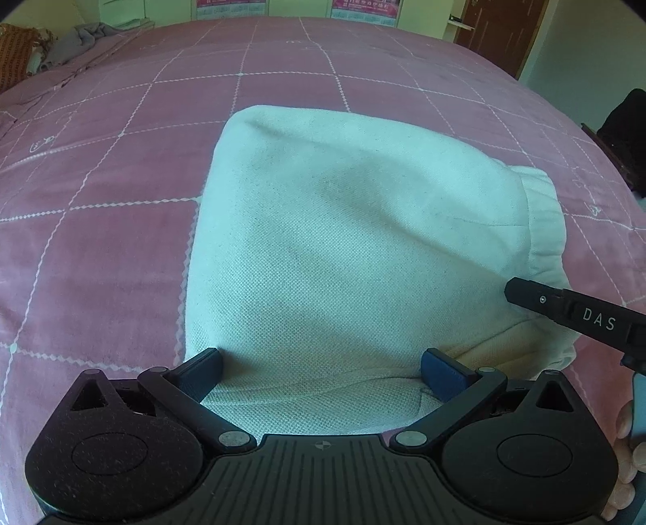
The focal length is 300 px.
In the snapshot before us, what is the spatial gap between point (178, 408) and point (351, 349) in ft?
0.295

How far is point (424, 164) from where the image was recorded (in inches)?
8.79

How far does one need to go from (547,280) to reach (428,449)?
0.679 ft

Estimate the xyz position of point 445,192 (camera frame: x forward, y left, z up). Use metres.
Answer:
(0.218, -0.094, 0.068)

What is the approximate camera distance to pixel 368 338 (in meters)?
0.148

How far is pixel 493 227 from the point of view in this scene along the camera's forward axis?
0.207 m

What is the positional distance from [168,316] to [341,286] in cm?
11.0

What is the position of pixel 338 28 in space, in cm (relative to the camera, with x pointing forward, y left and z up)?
(73.0, -4.8, 80.6)

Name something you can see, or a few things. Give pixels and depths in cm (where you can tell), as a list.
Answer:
- white pants (355,250): 16.8 cm
- brown door (501,36)
- pink checked bedspread (120,225): 20.8 cm

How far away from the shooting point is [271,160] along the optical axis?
0.202m

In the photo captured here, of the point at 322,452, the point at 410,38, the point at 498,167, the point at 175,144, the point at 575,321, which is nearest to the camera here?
the point at 322,452

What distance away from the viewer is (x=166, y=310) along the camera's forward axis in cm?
17.6

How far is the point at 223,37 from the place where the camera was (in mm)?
570

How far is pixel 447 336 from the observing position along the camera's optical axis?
0.523ft

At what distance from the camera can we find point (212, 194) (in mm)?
192

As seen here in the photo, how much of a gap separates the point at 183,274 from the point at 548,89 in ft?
10.194

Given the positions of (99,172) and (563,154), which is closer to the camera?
(99,172)

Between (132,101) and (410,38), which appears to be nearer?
(132,101)
